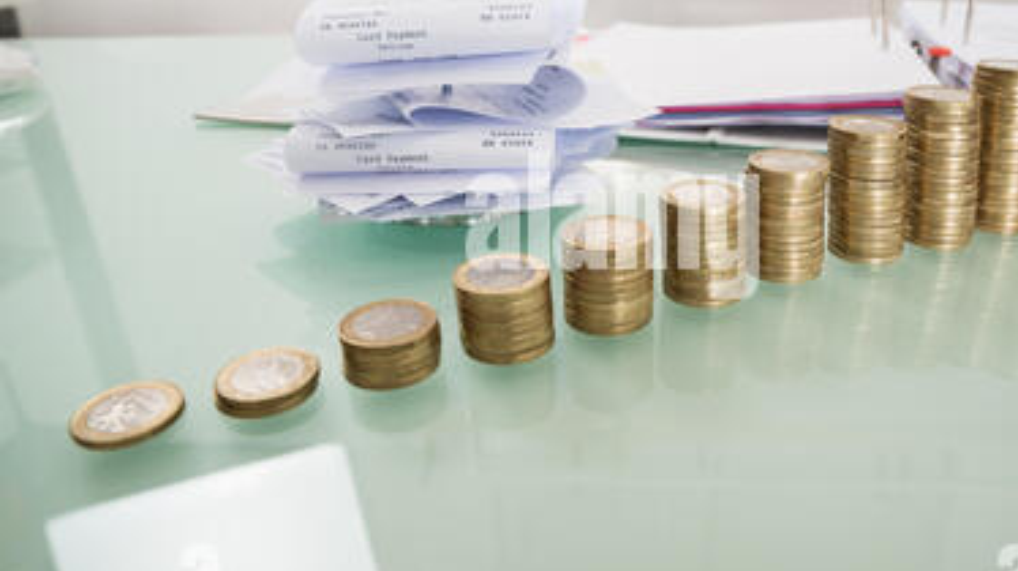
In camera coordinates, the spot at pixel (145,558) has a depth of 203 millimetres.
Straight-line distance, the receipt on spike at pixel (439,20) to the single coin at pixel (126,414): 124 millimetres.
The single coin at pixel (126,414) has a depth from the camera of 232 millimetres.
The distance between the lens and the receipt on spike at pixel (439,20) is 289 millimetres.
